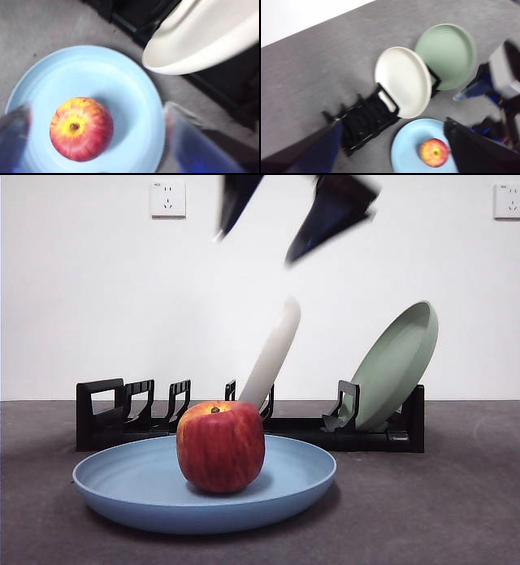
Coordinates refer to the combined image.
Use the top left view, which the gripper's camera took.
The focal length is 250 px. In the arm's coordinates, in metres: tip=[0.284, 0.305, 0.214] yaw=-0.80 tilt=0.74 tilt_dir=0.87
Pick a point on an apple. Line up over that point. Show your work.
Apple: at (81, 129)
Going straight down, the gripper lands at: (110, 134)
Offset right in the picture: about -0.030 m
Offset up in the picture: about 0.003 m
Picture right, in the arm's axes = (cos(yaw), sin(yaw)) = (cos(-0.80), sin(-0.80)) = (0.697, -0.717)
Picture up, in the arm's axes = (-sin(yaw), cos(yaw)) = (0.717, 0.697)
Move = offset right * picture right + offset up * picture up = -0.030 * (0.697, -0.717) + 0.003 * (0.717, 0.697) = (-0.019, 0.024) m
New position = tip + move = (0.284, 0.305) + (-0.019, 0.024) = (0.265, 0.329) m
Length of the move = sqrt((-0.019)^2 + 0.024^2) = 0.031 m
Lined up to begin with (within 0.02 m)? 0.031 >= 0.02, so no
